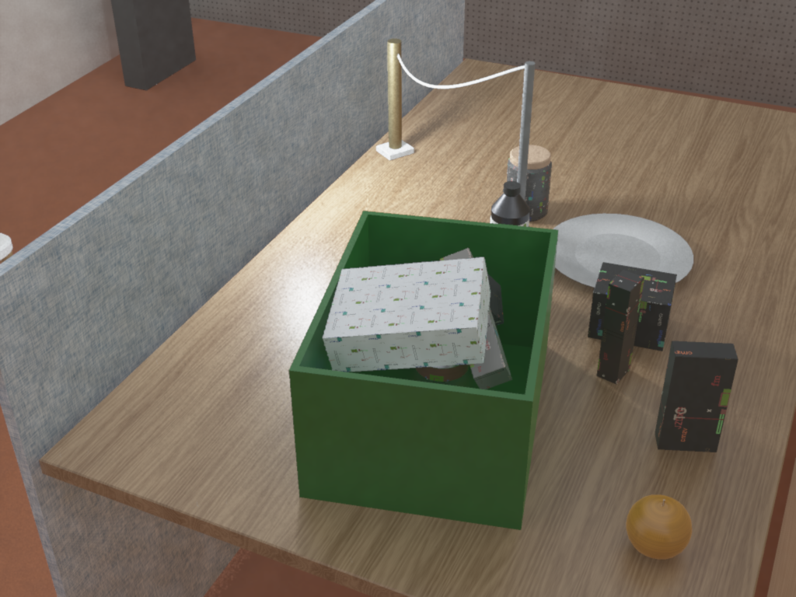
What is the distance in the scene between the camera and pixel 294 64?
6.193ft

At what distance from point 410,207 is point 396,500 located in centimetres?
81.3

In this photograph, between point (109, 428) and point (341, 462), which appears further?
point (109, 428)

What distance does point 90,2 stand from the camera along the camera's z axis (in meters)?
4.171

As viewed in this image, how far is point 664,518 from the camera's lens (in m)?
1.264

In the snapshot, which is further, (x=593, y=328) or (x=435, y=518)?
(x=593, y=328)

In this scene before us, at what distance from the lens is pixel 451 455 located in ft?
4.246

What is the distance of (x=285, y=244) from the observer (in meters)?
1.926

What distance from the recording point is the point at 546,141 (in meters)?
2.275

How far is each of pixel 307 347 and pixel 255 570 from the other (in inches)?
37.79

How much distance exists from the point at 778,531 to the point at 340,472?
1.246 m

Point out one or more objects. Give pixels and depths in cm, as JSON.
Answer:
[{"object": "plate", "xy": [619, 246], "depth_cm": 190.6}]

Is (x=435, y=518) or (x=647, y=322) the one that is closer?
(x=435, y=518)

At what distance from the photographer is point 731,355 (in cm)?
137.0

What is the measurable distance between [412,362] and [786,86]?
10.092 ft

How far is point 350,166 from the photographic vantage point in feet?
7.153

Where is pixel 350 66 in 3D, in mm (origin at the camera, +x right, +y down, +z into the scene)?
(-96, -472, 2097)

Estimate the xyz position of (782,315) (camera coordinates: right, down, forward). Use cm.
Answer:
(64.6, 2.8, 173.3)
